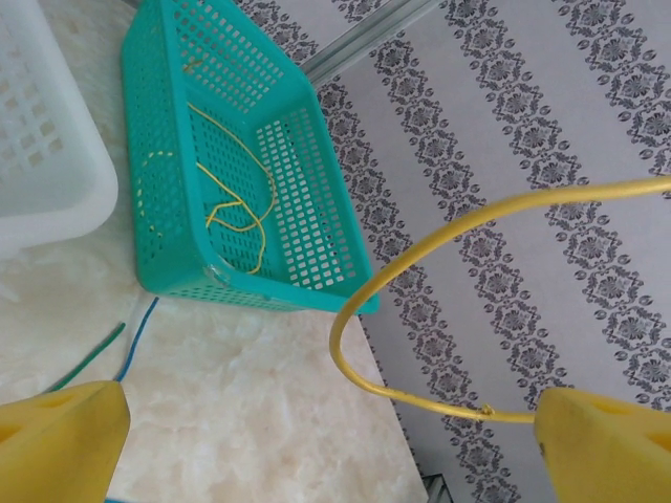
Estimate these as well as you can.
What's the distance from my viewpoint to the spot at pixel 118,97? Round it. Use a full sentence. In camera coordinates, the spot at pixel 118,97 has a depth of 0.39 m.
Which is nearer to the camera, would you say: the teal perforated plastic basket at 299,178 or the spot at pixel 419,294? Use a full sentence. Looking at the teal perforated plastic basket at 299,178 and the spot at pixel 419,294, what sits nearer the lens is the teal perforated plastic basket at 299,178.
Report the depth value at the spot at pixel 464,38. Round it. Use a full sentence. Measured from the camera, the spot at pixel 464,38 is 0.65 m away.
Which one is less deep in the scene, the spot at pixel 219,206 or the spot at pixel 491,243? Use a full sentence. Of the spot at pixel 491,243 and the spot at pixel 219,206, the one nearer the lens is the spot at pixel 219,206.
Give me the depth of the spot at pixel 570,110. Round it. Use a full sentence. As far as I can tell, the spot at pixel 570,110 is 0.58 m from the camera.
Estimate the camera's range to the spot at pixel 363,350. Round it. Use a full sentence. The camera is separated from the spot at pixel 363,350 by 0.61 m.
